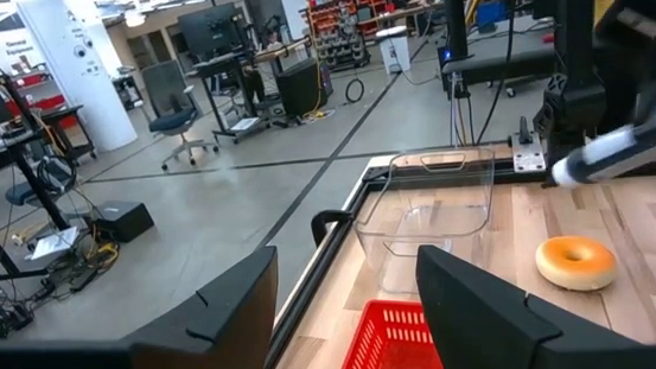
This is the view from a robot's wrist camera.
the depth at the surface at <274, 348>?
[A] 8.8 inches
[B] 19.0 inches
[B]
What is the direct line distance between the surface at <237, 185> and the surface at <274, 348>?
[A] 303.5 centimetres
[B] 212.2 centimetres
[A]
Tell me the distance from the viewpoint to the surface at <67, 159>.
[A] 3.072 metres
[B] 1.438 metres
[A]
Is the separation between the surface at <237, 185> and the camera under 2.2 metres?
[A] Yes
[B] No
[B]
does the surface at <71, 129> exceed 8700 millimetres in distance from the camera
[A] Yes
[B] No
[B]
